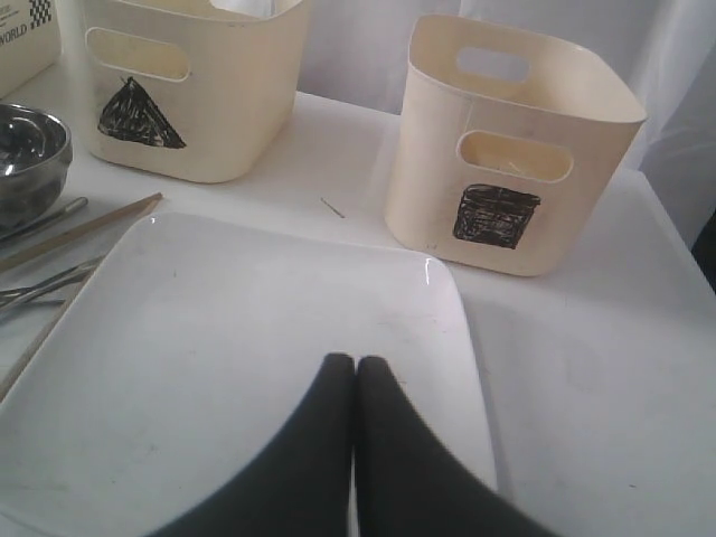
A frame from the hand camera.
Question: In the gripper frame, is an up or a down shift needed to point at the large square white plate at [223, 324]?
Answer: down

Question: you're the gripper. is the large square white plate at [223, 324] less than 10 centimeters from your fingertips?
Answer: no

